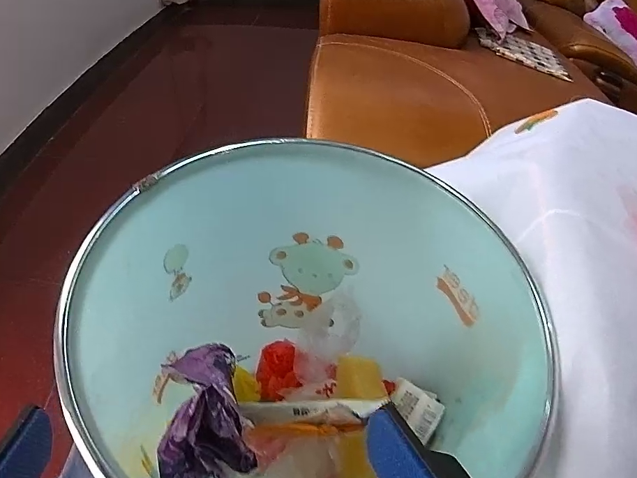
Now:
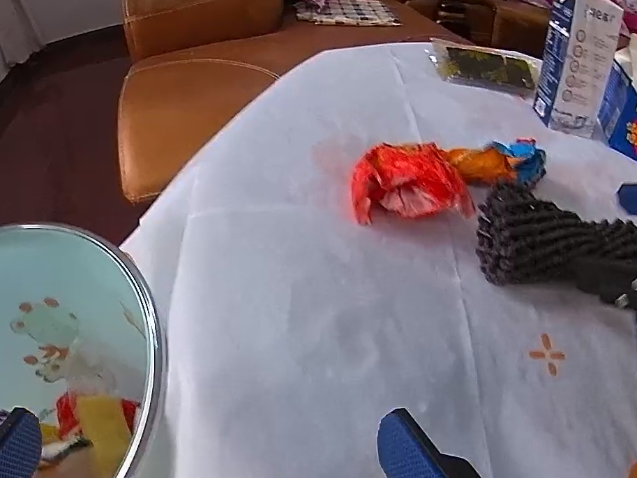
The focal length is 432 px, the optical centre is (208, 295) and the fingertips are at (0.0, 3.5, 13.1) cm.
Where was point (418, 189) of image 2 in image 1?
out of view
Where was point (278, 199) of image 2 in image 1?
[610, 224]
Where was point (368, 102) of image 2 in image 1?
out of view
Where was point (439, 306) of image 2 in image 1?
out of view
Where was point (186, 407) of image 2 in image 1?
[596, 384]
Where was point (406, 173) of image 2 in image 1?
out of view
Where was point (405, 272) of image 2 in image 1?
out of view
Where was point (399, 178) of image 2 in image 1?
out of view
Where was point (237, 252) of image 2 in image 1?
[603, 259]
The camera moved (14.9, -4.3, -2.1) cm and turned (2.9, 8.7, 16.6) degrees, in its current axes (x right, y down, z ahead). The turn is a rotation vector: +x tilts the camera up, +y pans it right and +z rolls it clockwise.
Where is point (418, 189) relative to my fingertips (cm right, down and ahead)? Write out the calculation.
Match in image 1: out of view, so can't triangulate
Estimated depth ~ 18.6 cm
Right of the camera ~ 10.1 cm
Down from the camera ~ -5.1 cm
From the fingertips = (right, down, depth) - fingertips = (10.1, -5.1, 18.6) - (0.0, 3.5, 13.1) = (10.1, -8.6, 5.5) cm
Between the fingers? no
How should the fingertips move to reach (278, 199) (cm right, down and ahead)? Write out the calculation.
Match in image 1: (610, 224)
Lens distortion: too large to triangulate
Estimated depth ~ 22.0 cm
Right of the camera ~ 3.7 cm
Down from the camera ~ -5.0 cm
From the fingertips = (right, down, depth) - fingertips = (3.7, -5.0, 22.0) - (0.0, 3.5, 13.1) = (3.7, -8.5, 8.9) cm
Between the fingers? no
